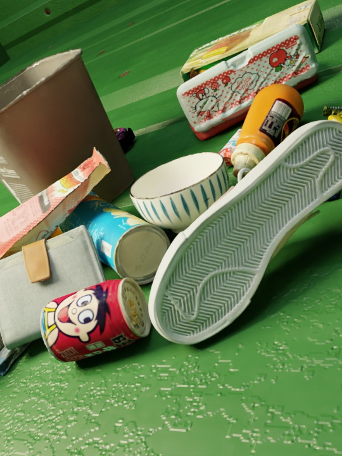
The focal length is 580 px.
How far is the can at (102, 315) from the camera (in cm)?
57.8
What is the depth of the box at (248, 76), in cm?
87.5
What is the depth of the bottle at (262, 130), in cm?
73.7
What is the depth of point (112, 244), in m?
0.690
